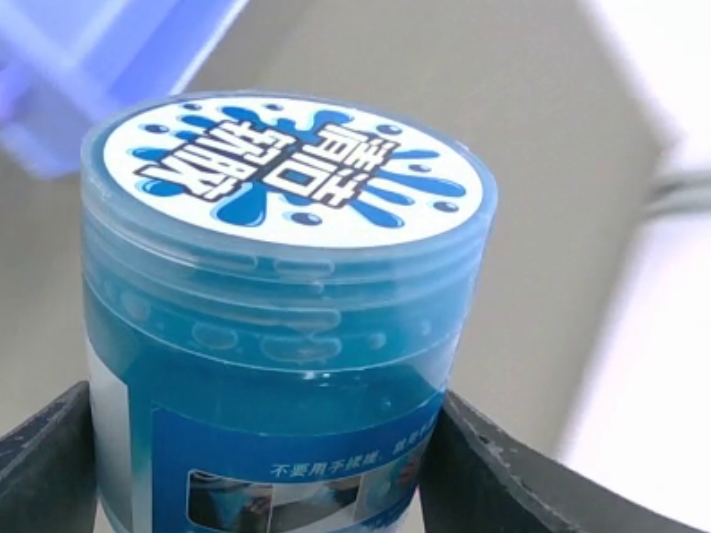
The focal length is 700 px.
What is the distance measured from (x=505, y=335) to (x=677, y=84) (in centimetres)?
26.7

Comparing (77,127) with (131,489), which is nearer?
(131,489)

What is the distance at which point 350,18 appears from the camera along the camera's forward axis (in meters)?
0.372

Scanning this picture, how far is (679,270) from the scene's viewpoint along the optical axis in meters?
0.603

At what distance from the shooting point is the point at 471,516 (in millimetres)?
104

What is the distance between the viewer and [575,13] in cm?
51.6

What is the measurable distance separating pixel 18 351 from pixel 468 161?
0.664 ft

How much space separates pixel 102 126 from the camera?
10.8cm

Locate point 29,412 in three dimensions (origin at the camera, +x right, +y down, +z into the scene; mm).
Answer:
(-124, 56, 253)

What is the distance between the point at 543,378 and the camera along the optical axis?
0.478 metres

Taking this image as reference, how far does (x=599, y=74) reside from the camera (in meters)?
0.534

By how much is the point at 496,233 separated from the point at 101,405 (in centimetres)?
36.6

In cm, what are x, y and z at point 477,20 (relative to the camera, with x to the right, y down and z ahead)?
(7.3, -14.9, 44.3)

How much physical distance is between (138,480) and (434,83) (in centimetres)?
34.7

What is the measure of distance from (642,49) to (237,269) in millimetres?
552

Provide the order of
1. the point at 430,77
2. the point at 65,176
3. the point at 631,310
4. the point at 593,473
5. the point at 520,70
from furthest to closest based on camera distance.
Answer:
the point at 631,310 → the point at 593,473 → the point at 520,70 → the point at 430,77 → the point at 65,176

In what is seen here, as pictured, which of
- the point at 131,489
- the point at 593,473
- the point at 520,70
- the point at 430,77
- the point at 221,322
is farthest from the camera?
the point at 593,473

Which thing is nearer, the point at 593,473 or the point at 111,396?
the point at 111,396

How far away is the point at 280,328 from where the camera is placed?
0.088m

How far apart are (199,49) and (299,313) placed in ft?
0.544

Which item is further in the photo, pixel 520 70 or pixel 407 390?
pixel 520 70

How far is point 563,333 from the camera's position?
493 millimetres

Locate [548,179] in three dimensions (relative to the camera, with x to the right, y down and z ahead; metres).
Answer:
(0.127, -0.057, 0.487)
